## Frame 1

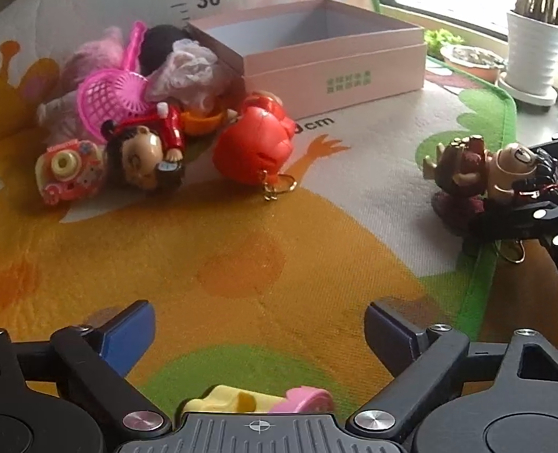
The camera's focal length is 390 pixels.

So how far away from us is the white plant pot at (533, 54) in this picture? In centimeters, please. 132.7 cm
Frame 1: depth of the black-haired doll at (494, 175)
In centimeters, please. 20.6 cm
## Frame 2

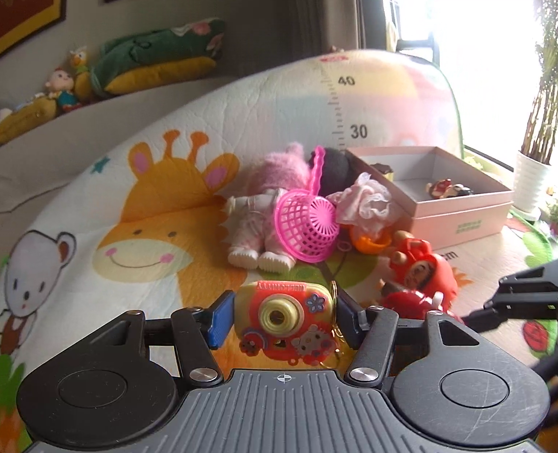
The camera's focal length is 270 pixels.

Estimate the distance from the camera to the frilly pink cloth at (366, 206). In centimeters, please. 27.0 cm
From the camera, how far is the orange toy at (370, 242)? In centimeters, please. 27.0 cm
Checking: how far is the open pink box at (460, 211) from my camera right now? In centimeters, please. 26.4 cm
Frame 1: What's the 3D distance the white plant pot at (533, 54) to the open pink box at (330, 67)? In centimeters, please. 158.8 cm
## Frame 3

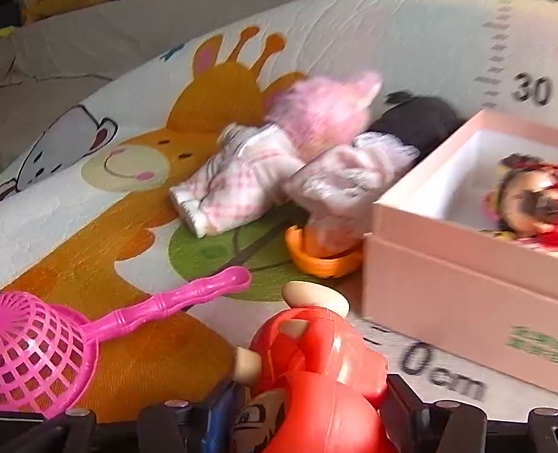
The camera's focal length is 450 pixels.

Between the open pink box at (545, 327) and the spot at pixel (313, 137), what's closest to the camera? the open pink box at (545, 327)
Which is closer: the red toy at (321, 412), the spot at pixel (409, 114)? the red toy at (321, 412)
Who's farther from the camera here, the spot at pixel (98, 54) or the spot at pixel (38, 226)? the spot at pixel (98, 54)
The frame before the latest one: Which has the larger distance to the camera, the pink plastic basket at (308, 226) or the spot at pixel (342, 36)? the spot at pixel (342, 36)
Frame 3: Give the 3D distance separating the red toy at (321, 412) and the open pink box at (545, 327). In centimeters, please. 11.9 cm
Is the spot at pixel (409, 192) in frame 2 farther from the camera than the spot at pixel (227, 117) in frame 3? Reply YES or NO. NO
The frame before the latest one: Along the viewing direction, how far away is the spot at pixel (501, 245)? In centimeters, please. 28.2 cm
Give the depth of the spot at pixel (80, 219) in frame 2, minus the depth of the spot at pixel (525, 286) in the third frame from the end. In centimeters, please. 18.3 cm
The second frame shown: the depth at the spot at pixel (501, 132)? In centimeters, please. 161.2 cm
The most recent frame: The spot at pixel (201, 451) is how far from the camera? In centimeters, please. 9.1 cm
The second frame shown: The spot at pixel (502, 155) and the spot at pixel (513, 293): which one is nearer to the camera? the spot at pixel (513, 293)
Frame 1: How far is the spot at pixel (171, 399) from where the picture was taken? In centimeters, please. 15.7 cm
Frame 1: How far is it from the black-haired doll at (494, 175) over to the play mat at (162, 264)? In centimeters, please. 20.2 cm
